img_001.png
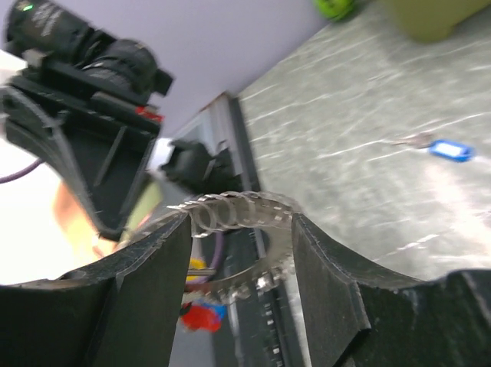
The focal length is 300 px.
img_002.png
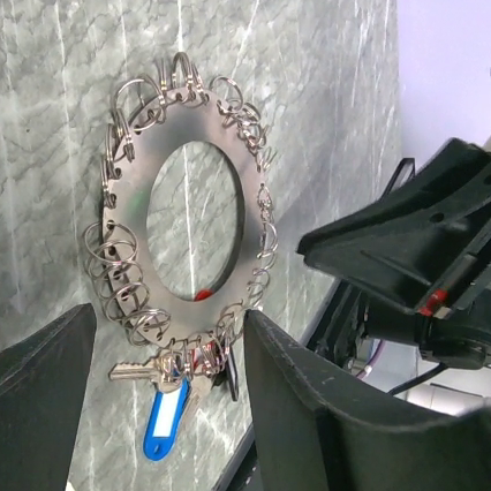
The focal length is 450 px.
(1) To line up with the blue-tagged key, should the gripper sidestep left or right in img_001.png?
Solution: right
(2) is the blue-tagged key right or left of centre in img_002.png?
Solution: left
